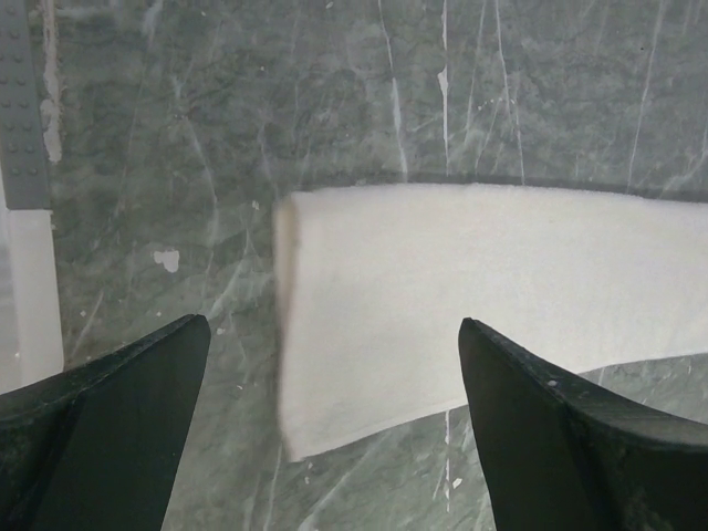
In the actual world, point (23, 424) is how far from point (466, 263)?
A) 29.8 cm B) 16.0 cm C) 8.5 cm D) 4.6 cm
A) 29.8 cm
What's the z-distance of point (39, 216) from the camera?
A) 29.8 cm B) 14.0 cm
B) 14.0 cm
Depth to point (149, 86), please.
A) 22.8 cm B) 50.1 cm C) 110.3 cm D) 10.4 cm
A) 22.8 cm
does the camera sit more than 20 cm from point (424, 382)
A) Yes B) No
A) Yes
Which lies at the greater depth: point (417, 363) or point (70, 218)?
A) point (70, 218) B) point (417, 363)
B) point (417, 363)
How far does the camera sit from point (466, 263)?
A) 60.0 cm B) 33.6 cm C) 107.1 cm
B) 33.6 cm
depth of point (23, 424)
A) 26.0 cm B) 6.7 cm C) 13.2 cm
B) 6.7 cm
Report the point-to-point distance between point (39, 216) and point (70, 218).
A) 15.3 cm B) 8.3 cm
B) 8.3 cm
